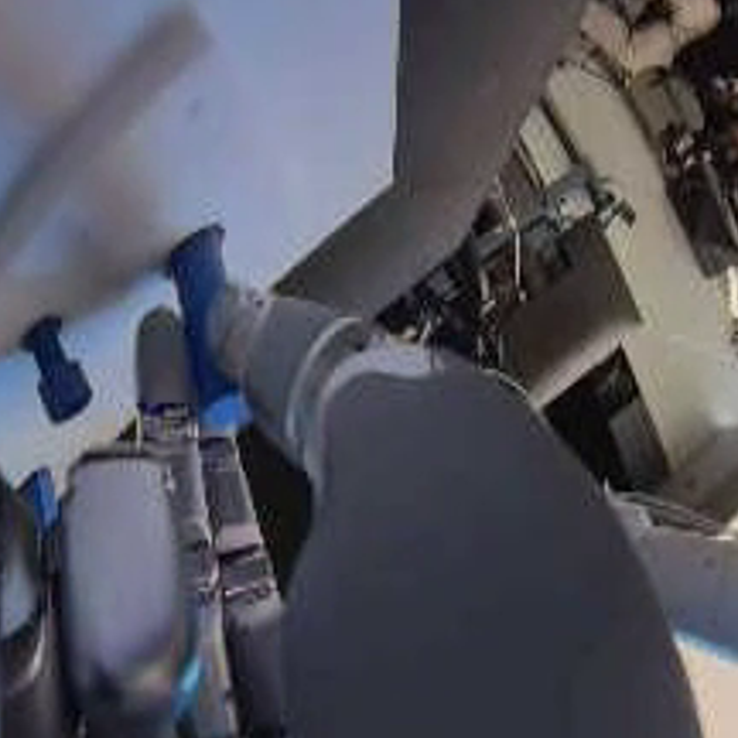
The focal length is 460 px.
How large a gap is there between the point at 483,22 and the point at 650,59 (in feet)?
8.143

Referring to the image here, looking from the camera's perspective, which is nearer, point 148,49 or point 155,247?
point 148,49

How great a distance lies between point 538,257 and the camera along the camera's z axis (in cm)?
144.8

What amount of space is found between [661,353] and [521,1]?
320.5 centimetres

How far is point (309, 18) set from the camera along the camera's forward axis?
0.334 ft

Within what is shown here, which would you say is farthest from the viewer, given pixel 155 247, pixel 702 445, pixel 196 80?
pixel 702 445

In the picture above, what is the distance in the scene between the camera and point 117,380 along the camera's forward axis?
175 millimetres

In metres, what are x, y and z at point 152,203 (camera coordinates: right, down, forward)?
(-0.054, -0.036, 0.109)

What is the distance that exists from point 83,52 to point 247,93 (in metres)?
0.048

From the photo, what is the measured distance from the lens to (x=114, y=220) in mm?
101

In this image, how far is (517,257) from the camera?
1.397m

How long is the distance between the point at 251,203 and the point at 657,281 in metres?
3.290

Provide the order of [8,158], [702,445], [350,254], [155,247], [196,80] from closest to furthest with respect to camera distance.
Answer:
[8,158]
[196,80]
[155,247]
[350,254]
[702,445]

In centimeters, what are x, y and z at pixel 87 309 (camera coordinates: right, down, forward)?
(-8.0, -1.6, 11.8)

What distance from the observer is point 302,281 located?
0.269m

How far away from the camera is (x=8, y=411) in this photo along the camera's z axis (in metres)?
0.119

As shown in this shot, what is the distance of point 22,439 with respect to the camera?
142mm

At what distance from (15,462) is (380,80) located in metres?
0.180

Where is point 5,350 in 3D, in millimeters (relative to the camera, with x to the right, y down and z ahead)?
(-94, -8, 98)

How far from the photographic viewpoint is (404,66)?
15.3 cm

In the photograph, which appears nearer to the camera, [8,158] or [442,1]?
[8,158]

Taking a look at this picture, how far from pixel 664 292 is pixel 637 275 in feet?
0.717
